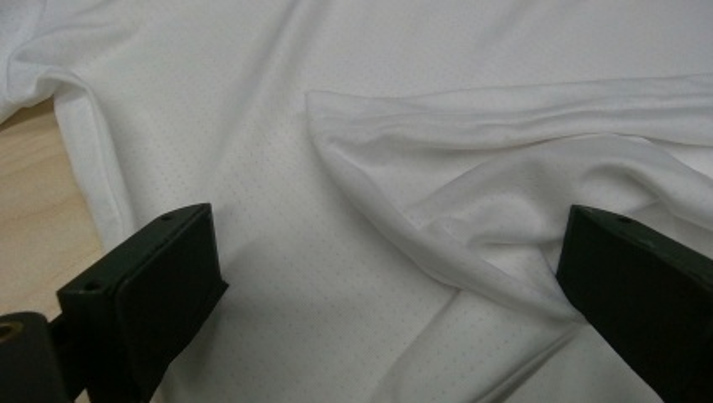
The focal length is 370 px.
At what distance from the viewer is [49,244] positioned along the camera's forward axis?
0.10 meters

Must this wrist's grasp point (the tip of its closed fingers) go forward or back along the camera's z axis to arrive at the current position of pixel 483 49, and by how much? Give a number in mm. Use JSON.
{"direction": "forward", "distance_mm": 34}

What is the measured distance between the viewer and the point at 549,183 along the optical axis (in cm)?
10.4

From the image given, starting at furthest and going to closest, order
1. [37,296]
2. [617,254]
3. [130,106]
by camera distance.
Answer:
[130,106] > [37,296] > [617,254]

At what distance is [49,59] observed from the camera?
133 mm

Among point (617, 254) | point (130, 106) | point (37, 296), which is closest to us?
point (617, 254)

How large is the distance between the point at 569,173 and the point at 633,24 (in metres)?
0.10

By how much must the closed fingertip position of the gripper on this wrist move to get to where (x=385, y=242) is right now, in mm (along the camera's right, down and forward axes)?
(-2, 4, -14)

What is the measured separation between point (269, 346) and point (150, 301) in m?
0.03

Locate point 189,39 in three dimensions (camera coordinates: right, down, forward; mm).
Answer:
(-65, -64, 142)

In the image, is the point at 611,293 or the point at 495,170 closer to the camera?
the point at 611,293

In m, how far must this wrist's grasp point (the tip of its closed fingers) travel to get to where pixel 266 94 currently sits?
0.07

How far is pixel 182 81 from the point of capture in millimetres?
134

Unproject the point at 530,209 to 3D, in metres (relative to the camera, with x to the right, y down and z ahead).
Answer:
(0.049, 0.002, 0.103)

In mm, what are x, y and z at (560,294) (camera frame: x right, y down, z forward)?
(52, 24, 93)

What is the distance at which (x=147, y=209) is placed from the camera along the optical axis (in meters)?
0.10

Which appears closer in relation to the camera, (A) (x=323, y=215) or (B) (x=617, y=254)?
(B) (x=617, y=254)

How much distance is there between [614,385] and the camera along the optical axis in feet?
0.29

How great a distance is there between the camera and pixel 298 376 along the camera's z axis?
8.7 cm

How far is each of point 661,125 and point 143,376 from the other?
15.8 centimetres

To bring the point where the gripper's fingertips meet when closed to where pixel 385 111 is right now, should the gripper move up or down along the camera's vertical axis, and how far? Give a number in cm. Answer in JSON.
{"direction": "up", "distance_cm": 3.7}

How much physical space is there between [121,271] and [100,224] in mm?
54

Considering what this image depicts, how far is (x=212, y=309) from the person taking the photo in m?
0.09

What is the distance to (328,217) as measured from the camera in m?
0.10

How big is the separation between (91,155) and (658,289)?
0.15 m

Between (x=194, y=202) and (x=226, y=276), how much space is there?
0.02 m

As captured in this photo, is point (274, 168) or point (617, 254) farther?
point (274, 168)
